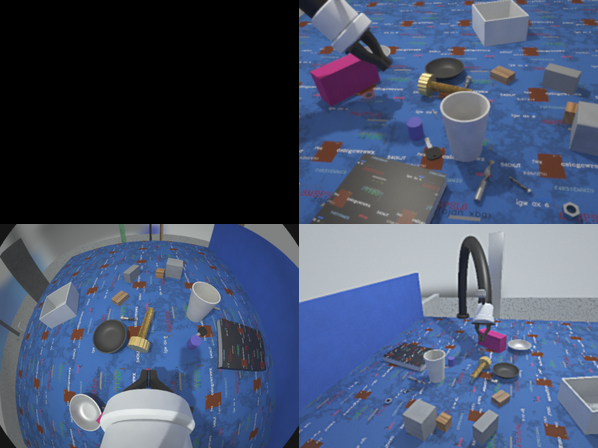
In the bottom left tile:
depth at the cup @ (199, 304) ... 218 mm.
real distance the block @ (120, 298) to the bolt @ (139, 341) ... 170 mm.
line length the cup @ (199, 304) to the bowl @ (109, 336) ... 237 mm.
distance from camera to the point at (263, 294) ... 253 mm.
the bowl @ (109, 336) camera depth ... 275 mm.
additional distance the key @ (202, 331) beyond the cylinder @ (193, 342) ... 45 mm.
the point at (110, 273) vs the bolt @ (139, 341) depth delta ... 181 mm.
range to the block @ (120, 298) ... 310 mm.
